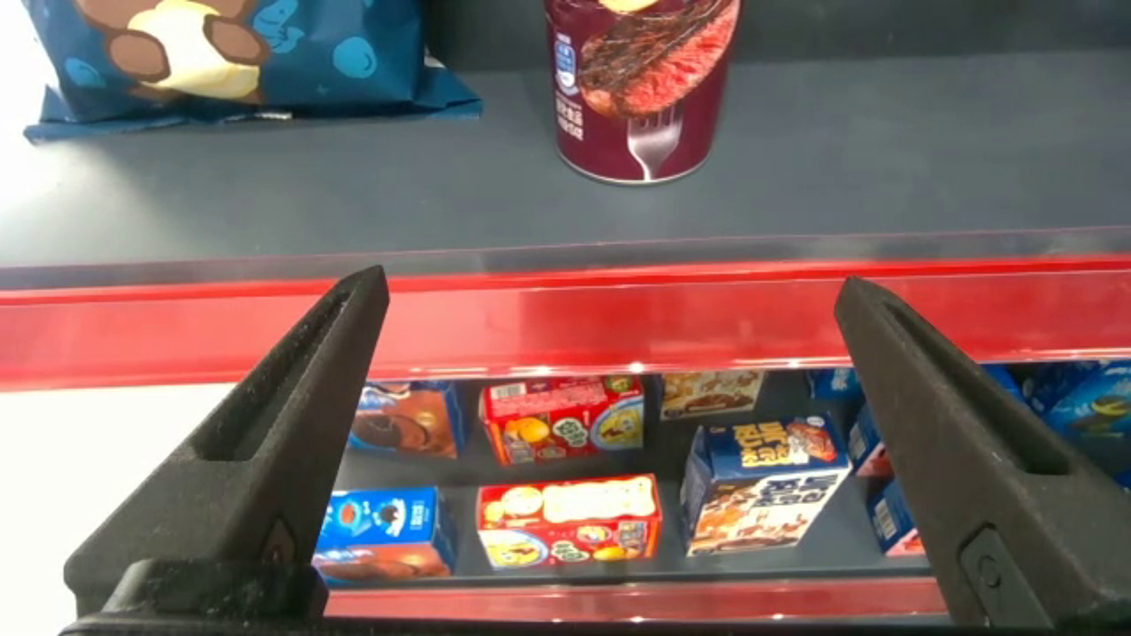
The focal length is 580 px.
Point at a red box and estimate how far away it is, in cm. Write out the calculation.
Pixel: (587, 520)
Endpoints: (478, 529), (661, 515)
Size in pixels = √((661 − 478)² + (529 − 515)²) = 184 px
True size ≈ 14.3 cm
Depth = focal length × true size / size in pixels = 580 × 14.3 / 184 = 45.1 cm
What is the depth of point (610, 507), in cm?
45.3
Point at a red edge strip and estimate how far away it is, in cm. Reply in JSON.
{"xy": [720, 315], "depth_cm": 20.5}
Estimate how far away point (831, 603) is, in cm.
48.5
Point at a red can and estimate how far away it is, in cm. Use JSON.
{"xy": [638, 50], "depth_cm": 18.5}
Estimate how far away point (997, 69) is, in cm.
27.2
